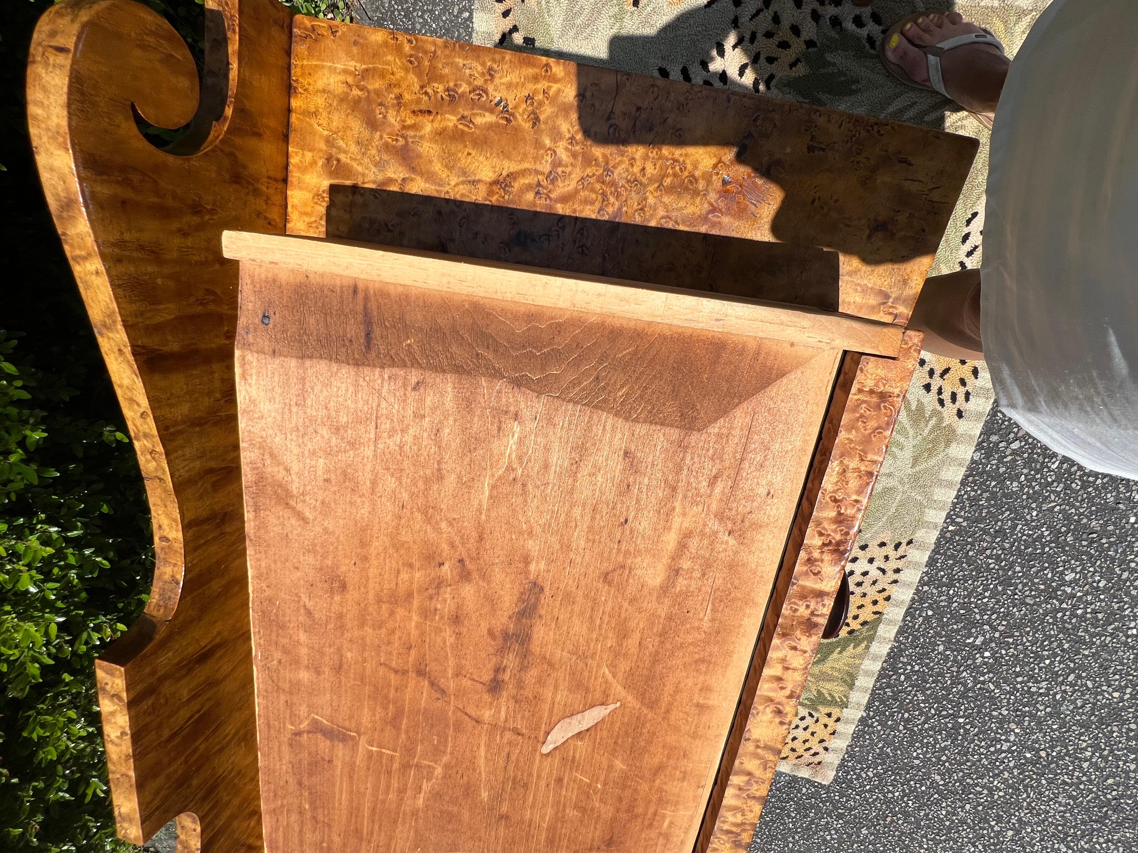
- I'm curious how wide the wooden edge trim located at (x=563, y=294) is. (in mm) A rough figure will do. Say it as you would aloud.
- twenty-two millimetres
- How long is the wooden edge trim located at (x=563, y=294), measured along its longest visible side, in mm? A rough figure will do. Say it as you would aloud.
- five hundred eleven millimetres
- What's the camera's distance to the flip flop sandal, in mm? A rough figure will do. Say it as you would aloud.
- nine hundred forty-four millimetres
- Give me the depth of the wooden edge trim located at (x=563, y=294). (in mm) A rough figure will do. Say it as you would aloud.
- five hundred eighty-six millimetres
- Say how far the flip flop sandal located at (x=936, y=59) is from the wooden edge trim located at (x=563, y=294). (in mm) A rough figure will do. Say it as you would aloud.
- six hundred sixty-nine millimetres
